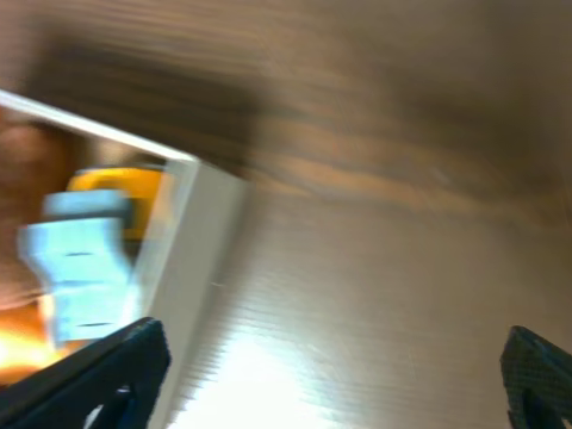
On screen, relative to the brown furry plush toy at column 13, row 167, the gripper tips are lower.
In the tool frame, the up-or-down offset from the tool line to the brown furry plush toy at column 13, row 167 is 0.7 cm up.
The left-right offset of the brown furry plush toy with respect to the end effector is 17.2 cm left.
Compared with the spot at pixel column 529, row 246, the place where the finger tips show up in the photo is lower.
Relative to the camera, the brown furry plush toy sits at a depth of 20.8 cm.
